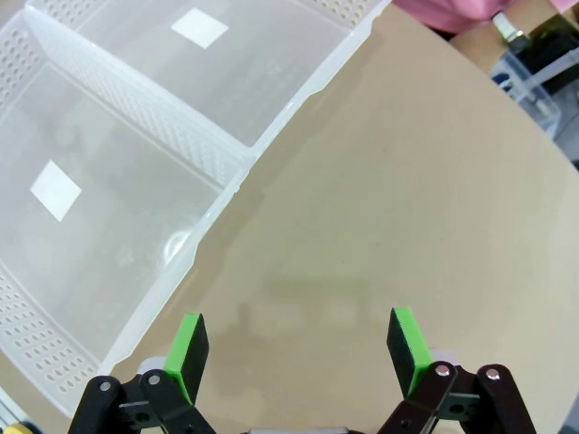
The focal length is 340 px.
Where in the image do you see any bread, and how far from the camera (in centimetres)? I don't see any bread in this image.
